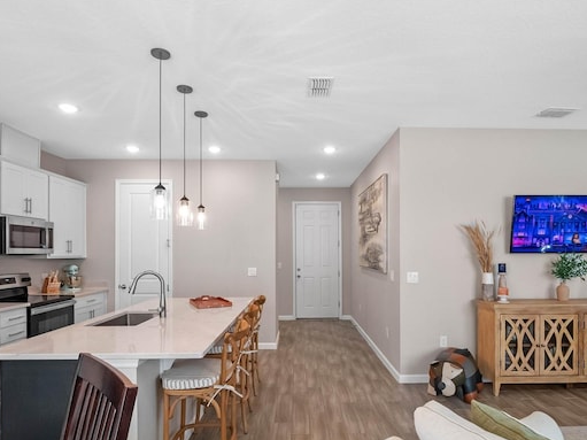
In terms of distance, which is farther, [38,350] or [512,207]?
[512,207]

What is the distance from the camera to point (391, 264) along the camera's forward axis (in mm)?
4152

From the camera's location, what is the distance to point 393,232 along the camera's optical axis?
13.3 feet

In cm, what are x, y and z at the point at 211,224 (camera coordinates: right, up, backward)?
(-113, -7, -515)

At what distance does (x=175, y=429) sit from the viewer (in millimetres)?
2459

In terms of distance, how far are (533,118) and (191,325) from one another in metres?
3.68

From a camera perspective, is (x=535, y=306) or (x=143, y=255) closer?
(x=535, y=306)

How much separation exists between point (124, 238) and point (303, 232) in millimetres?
3369

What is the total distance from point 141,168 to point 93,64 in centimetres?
270

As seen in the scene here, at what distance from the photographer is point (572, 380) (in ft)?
10.9

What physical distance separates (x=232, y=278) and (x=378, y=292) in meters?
2.01

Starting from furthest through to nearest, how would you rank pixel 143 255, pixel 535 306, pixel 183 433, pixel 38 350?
pixel 143 255 → pixel 535 306 → pixel 183 433 → pixel 38 350

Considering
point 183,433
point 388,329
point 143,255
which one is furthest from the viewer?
point 143,255

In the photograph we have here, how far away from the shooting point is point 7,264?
4084 mm

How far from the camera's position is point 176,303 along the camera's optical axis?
3584 millimetres

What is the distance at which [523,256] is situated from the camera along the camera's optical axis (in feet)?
12.4

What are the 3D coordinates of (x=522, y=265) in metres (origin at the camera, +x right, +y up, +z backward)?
(2.41, -0.49, -3.77)

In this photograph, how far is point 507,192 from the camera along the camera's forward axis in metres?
3.85

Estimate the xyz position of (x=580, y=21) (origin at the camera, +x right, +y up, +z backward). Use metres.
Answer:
(1.62, 1.12, -2.08)

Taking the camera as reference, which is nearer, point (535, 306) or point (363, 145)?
point (535, 306)

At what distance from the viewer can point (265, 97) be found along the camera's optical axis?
315 centimetres

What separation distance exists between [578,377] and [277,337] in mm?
3568

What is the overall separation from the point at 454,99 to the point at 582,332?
2509mm
